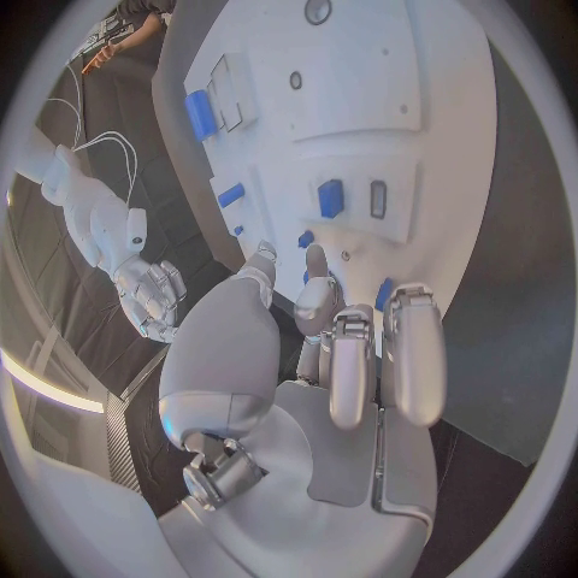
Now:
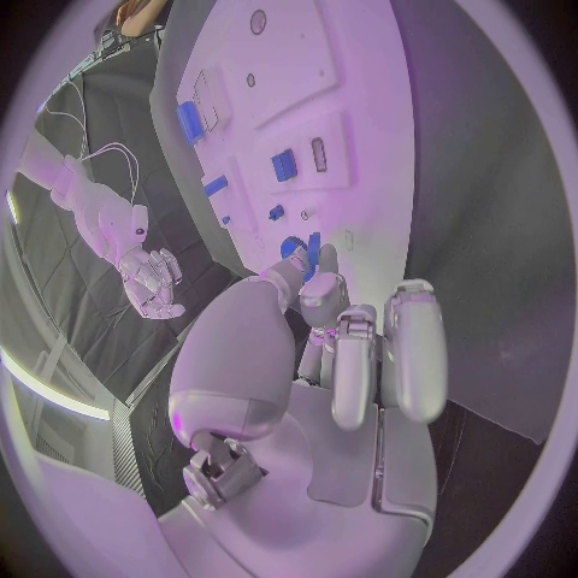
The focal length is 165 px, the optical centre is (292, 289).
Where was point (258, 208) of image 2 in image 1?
[281, 229]
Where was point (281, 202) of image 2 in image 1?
[313, 231]
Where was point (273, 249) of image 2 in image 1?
[293, 271]
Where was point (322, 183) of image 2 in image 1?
[374, 229]
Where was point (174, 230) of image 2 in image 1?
[173, 223]
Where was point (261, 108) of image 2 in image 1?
[307, 120]
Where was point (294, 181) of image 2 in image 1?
[338, 216]
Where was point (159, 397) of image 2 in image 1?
[154, 393]
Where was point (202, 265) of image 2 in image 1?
[201, 260]
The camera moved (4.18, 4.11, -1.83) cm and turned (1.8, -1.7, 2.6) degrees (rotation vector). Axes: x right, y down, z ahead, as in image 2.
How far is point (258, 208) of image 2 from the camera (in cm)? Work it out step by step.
Match in image 1: (281, 229)
Lens distortion: too large to triangulate
Depth ≈ 24.8 cm
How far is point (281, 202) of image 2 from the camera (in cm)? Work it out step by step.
Match in image 1: (313, 231)
Lens distortion: too large to triangulate
Depth ≈ 20.8 cm
